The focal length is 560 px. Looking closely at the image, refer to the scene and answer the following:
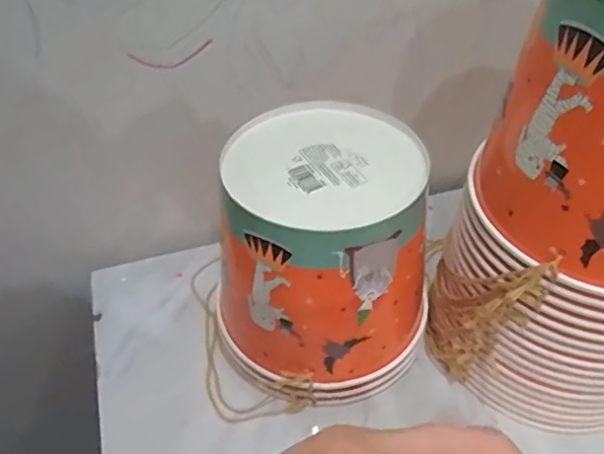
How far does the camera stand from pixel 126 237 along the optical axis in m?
0.51

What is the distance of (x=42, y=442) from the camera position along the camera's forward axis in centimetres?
58.9

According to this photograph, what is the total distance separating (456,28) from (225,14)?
18.8 cm

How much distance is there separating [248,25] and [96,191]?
18.8 cm

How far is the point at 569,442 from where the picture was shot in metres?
0.38

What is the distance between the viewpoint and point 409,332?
39.8 centimetres

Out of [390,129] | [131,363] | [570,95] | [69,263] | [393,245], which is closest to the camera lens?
[570,95]

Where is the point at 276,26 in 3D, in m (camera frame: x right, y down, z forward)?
(-0.018, -0.145, 0.408)

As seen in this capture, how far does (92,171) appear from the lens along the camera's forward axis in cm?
45.7

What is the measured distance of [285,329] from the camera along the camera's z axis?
1.191 feet

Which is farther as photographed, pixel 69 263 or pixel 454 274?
pixel 69 263

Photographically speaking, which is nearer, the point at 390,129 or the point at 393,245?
the point at 393,245

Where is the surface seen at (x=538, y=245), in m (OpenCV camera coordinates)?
(0.126, 0.010, 0.302)

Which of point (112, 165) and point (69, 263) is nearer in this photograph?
point (112, 165)

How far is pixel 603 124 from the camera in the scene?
252 mm

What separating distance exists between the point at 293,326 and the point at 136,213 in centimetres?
21.0

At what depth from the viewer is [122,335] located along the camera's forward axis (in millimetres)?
444

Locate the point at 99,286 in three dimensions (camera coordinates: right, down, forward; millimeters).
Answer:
(-174, 51, 485)

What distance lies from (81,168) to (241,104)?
0.453 feet

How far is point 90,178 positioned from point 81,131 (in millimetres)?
46

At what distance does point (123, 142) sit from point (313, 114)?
16.0 centimetres

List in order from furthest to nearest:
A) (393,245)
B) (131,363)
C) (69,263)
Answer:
(69,263) → (131,363) → (393,245)

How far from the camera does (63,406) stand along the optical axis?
1.920 ft
